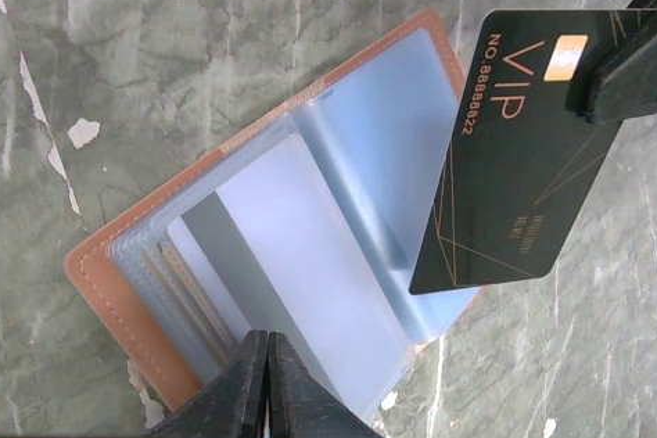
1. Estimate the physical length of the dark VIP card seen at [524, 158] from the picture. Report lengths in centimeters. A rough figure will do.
8 cm
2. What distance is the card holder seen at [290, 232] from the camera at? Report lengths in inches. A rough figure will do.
6 in
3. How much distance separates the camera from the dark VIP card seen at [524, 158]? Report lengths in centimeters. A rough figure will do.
15 cm
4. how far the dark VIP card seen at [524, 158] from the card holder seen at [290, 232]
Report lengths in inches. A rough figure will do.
3 in
